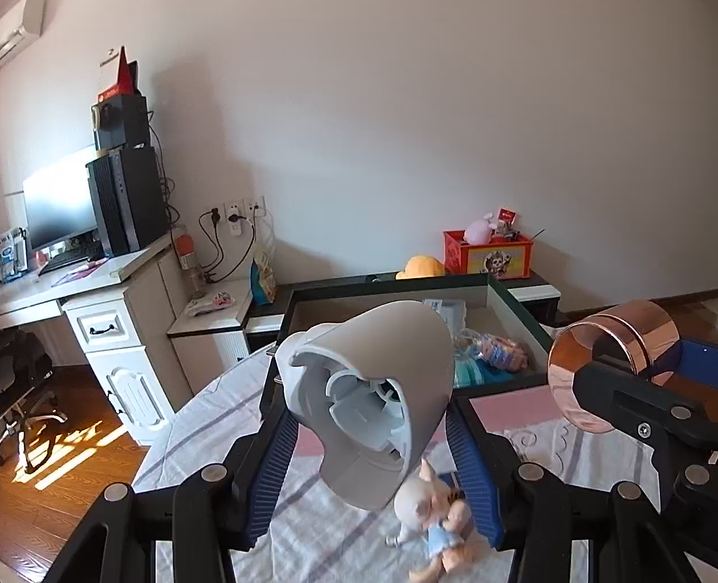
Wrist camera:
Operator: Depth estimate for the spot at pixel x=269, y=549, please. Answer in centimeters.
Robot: Estimated at 19.4 cm.
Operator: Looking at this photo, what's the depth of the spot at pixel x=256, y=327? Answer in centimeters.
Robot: Around 117.0 cm.
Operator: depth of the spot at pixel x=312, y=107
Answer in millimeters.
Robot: Approximately 1233 mm.
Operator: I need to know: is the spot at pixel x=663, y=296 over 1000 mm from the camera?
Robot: Yes
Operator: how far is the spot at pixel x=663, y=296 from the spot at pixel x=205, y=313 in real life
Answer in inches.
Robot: My estimate is 106.0 in.
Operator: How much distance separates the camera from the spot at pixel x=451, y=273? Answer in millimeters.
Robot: About 1431 mm.
